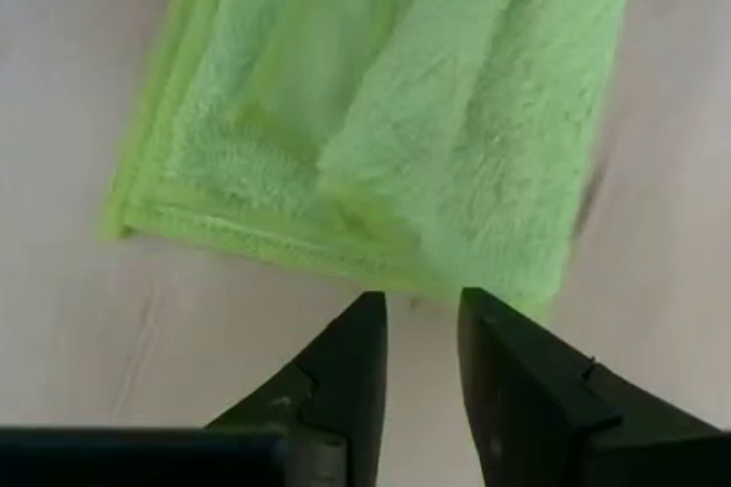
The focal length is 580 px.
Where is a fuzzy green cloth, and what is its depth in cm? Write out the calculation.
Position in the image: (361, 138)
Opposite edges: (166, 24), (598, 110)
Size in the image = √((598 − 166)² + (110 − 24)²) = 440 px
True size ≈ 9.6 cm
Depth = focal length × true size ÷ size in the image = 580 × 9.6 ÷ 440 = 12.7 cm
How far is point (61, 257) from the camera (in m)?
0.121
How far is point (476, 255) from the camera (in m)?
0.118
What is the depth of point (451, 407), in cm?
13.4
